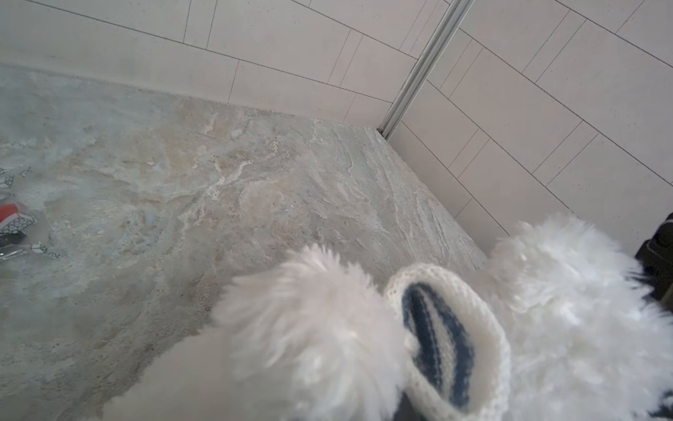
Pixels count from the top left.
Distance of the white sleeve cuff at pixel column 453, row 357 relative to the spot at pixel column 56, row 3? 608 mm.
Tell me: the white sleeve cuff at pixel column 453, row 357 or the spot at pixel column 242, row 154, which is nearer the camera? The white sleeve cuff at pixel column 453, row 357.
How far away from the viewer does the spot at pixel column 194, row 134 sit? 521 mm.
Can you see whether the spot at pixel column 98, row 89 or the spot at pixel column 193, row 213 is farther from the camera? The spot at pixel column 98, row 89.
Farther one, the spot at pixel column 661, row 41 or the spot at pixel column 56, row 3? The spot at pixel column 661, row 41.
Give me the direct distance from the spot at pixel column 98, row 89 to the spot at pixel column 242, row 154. 209 mm.
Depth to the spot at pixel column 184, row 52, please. 564 mm.
